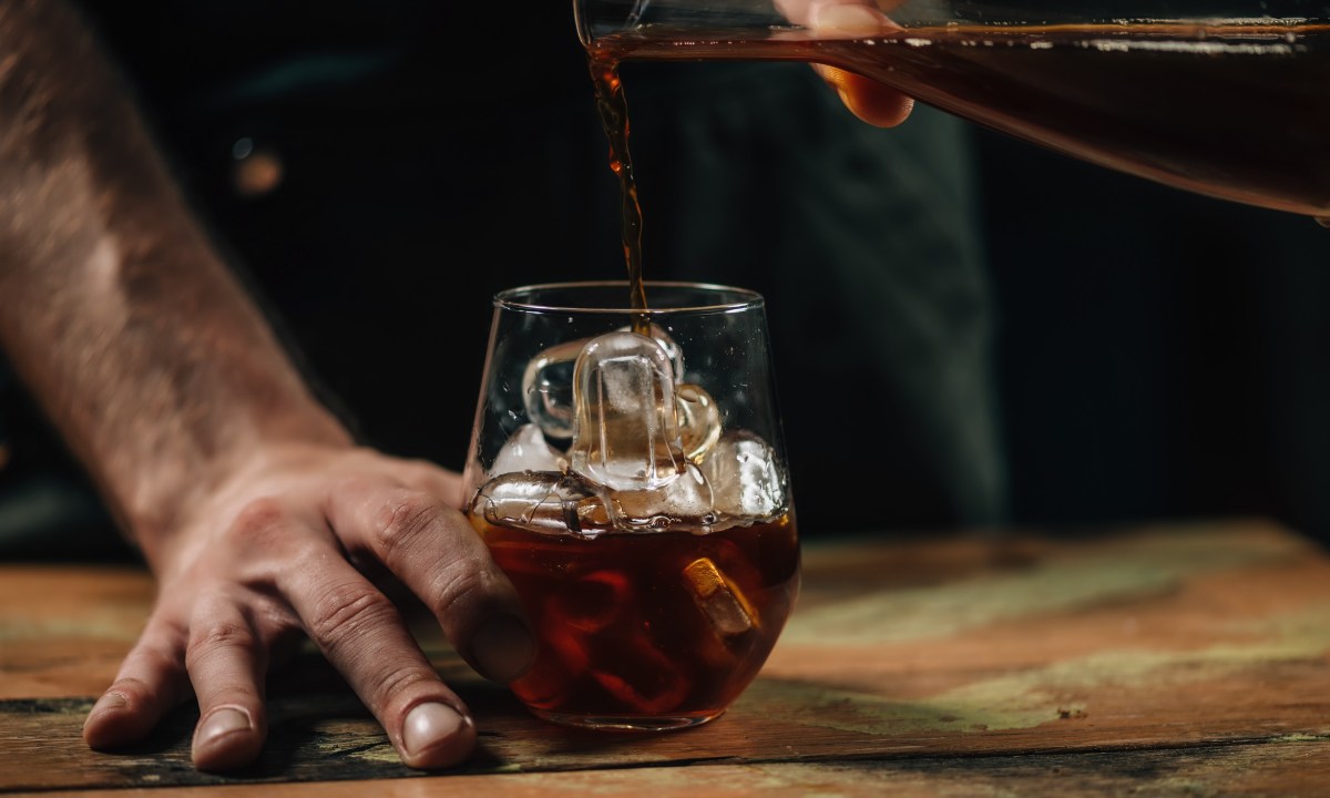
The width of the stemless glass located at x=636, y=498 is 80 mm.
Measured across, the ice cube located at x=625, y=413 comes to 24 mm.
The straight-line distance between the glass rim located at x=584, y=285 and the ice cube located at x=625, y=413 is 68 mm.
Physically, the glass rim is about 71 mm in length.
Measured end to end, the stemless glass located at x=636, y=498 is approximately 112 mm.
